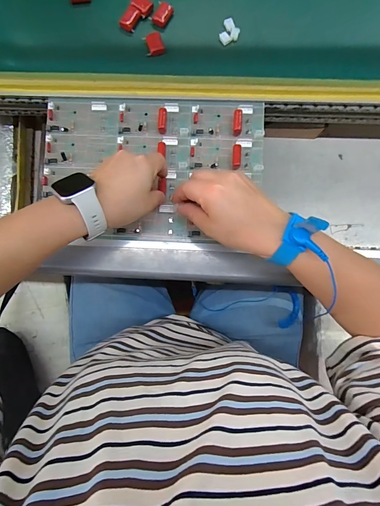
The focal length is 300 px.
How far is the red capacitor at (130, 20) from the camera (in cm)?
40.0
